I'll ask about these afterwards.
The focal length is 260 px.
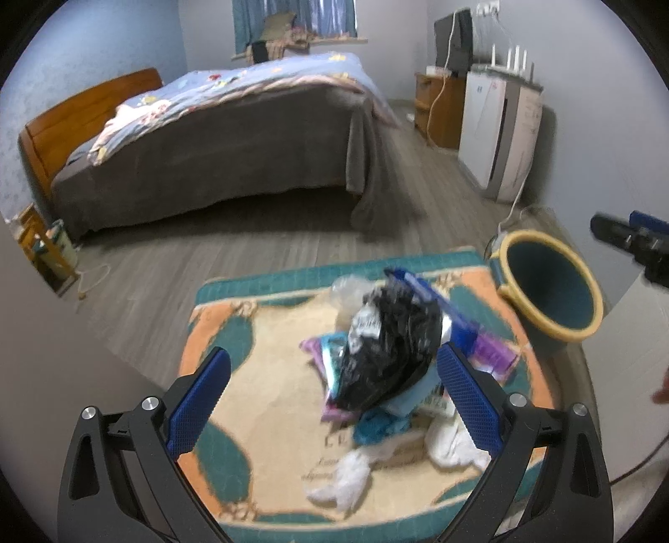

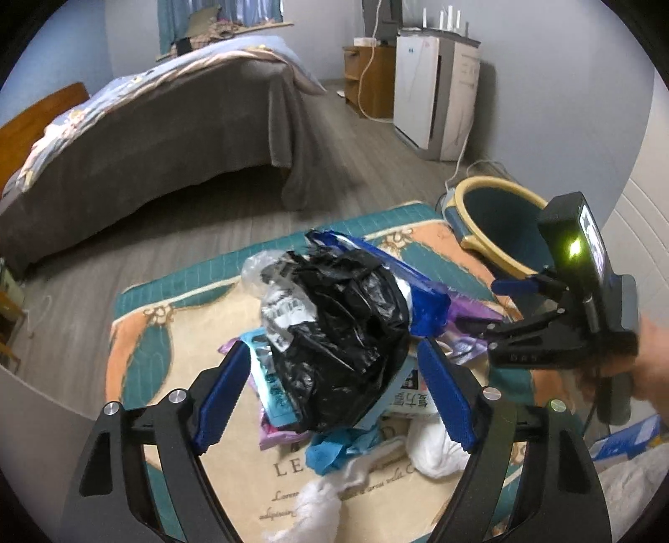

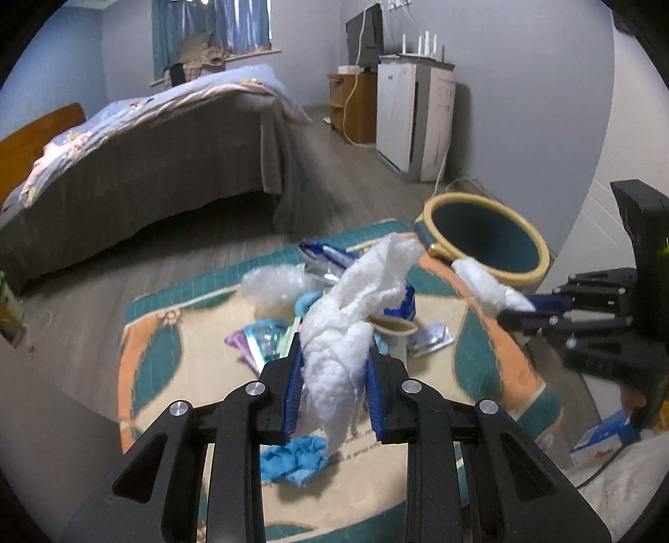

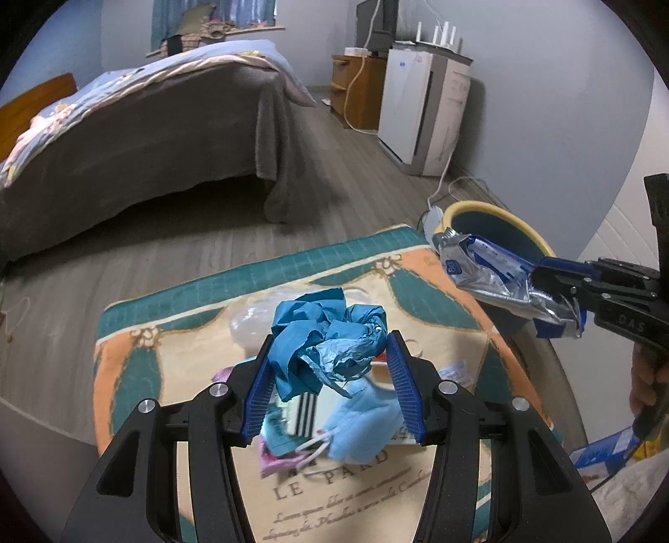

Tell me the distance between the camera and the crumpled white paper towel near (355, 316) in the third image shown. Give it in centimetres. 12.1 cm
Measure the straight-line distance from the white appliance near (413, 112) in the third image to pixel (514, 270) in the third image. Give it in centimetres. 79.3 cm
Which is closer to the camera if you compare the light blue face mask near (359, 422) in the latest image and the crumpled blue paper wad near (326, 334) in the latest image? the crumpled blue paper wad
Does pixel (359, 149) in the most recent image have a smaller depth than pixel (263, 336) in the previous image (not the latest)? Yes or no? no
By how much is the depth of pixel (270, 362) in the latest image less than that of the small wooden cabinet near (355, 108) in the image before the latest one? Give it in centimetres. 127.4 cm
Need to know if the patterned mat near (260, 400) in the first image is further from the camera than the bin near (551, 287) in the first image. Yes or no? no
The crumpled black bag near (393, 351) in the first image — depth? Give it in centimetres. 19.1 cm
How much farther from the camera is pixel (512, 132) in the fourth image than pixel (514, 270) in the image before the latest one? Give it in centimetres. 21.8 cm
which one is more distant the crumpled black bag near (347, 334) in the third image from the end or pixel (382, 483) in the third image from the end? pixel (382, 483) in the third image from the end
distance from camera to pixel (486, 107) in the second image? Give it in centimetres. 78.2 cm
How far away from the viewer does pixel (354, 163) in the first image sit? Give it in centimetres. 70.3 cm
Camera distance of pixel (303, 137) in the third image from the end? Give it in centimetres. 64.8 cm
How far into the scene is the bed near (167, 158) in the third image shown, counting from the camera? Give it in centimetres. 62.0 cm
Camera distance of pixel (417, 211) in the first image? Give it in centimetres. 93.5 cm
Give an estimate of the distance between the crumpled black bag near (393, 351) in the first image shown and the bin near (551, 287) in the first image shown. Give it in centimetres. 52.0 cm
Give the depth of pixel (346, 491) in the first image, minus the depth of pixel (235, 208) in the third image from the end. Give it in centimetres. -61.0 cm
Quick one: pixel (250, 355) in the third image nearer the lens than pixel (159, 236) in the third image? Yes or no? yes
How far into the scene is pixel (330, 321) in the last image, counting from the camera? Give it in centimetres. 10.9 cm
